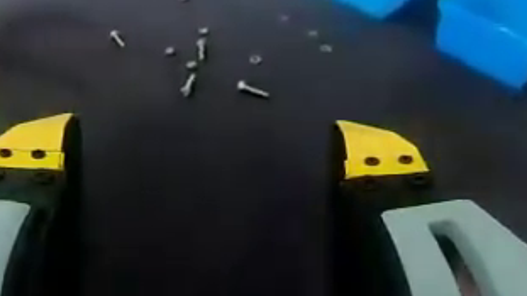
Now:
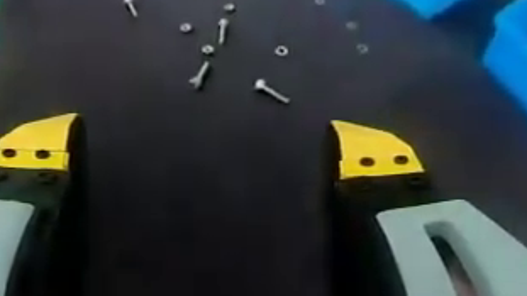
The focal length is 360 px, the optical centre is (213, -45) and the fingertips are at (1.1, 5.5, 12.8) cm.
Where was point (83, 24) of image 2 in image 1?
[76, 57]
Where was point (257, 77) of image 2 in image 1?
[238, 79]
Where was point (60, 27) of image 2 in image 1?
[54, 61]
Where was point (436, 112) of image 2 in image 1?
[402, 89]
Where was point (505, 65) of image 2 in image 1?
[456, 40]
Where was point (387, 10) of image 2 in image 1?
[344, 18]
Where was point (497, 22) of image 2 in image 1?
[440, 6]
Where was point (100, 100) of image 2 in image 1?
[96, 115]
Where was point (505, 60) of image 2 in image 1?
[455, 35]
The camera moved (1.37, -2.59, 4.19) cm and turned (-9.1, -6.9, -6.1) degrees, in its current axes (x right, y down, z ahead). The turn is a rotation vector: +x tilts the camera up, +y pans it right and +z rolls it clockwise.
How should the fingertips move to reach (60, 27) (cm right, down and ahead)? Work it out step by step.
Match in image 1: (54, 61)
Lens distortion: too large to triangulate
Depth ≈ 27.8 cm
Right of the camera ≈ -12.9 cm
Down from the camera ≈ 6.1 cm
Offset = (right, down, depth) - fingertips = (-12.9, 6.1, 27.8) - (1.1, 5.5, 12.8) = (-14.0, 0.6, 15.0) cm
If I closed now, would that point be between the fingertips? no
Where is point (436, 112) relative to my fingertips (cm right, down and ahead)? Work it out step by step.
Match in image 1: (402, 89)
Lens distortion: too large to triangulate
Depth ≈ 20.6 cm
Right of the camera ≈ 16.1 cm
Down from the camera ≈ 11.4 cm
Offset = (right, down, depth) - fingertips = (16.1, 11.4, 20.6) - (1.1, 5.5, 12.8) = (15.0, 5.9, 7.8) cm
If I closed now, would that point be between the fingertips? no
